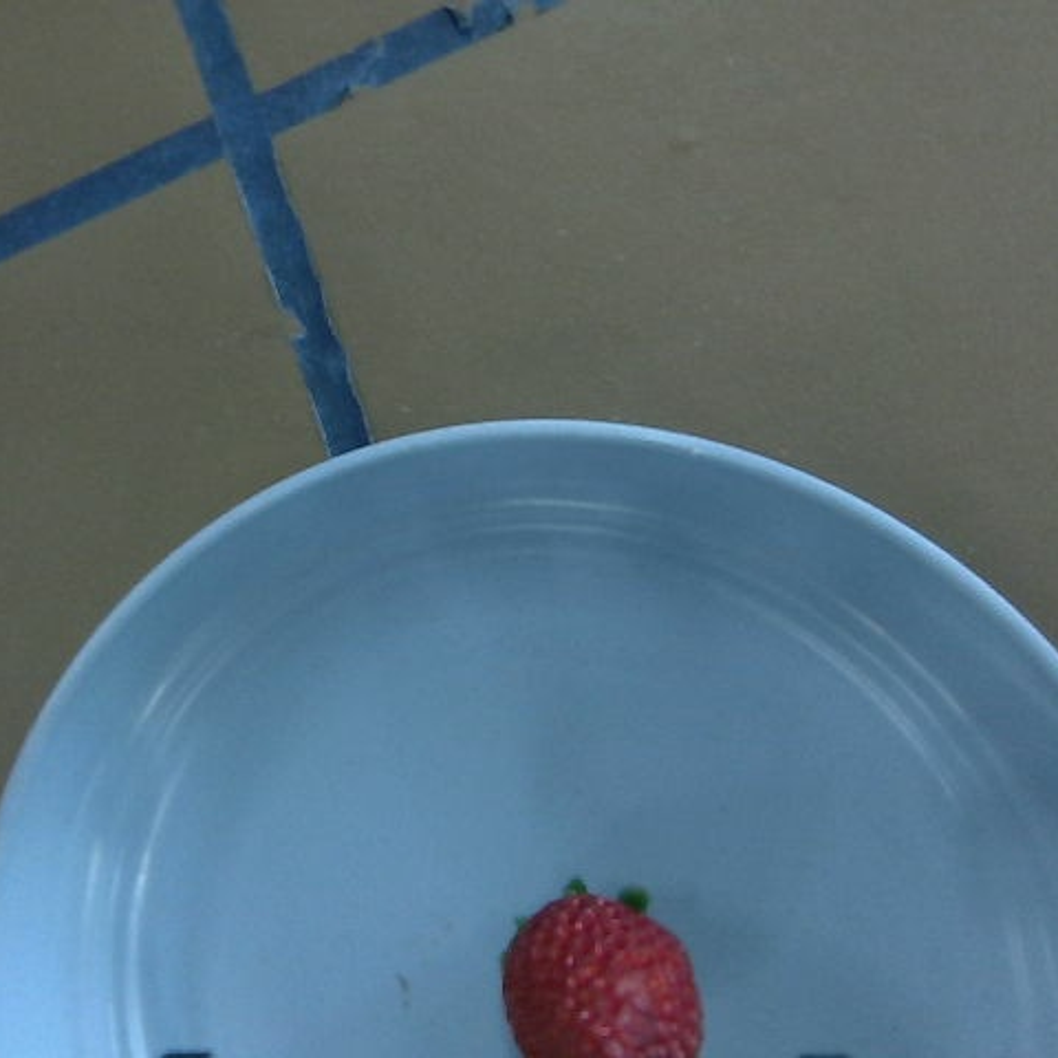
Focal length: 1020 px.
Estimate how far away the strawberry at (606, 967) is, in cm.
17.5
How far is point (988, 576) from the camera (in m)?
0.176
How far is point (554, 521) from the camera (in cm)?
18.5
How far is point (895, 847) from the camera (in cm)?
17.3
